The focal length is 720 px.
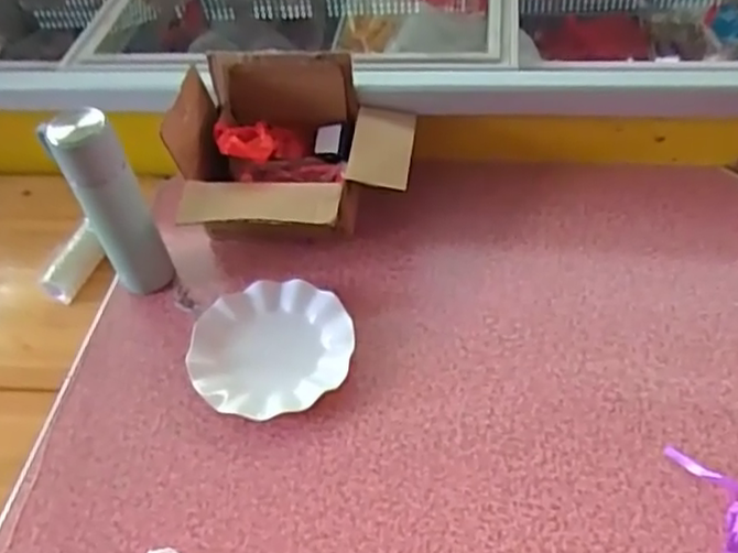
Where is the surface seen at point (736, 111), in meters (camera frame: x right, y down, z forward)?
(0.460, -0.206, 0.902)

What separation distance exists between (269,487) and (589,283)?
43.2 centimetres

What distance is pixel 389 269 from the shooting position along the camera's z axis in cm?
88.1

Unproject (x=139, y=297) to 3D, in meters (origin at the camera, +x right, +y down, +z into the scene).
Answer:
(-0.282, 0.026, 0.885)

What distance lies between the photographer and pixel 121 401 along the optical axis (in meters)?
0.79

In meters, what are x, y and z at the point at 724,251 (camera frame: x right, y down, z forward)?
(0.424, -0.030, 0.860)

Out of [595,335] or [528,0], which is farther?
[528,0]

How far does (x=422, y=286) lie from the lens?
0.86 metres

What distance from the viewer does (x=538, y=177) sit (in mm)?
963

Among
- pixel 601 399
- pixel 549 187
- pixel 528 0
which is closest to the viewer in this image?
pixel 601 399

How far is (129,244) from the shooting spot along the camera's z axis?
813mm

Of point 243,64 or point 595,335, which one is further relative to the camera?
point 243,64

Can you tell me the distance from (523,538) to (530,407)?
0.14 m

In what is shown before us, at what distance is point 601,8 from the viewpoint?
1.47 meters

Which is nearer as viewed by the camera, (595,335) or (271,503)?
(271,503)

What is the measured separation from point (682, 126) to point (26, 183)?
3.036 ft

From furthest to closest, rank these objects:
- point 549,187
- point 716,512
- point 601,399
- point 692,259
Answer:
point 549,187 → point 692,259 → point 601,399 → point 716,512

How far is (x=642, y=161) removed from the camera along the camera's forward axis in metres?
0.95

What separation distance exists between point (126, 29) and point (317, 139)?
41.6 cm

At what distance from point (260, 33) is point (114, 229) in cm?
84.8

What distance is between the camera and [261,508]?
703 millimetres

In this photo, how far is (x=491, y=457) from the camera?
715 millimetres

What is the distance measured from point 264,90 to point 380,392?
0.41m
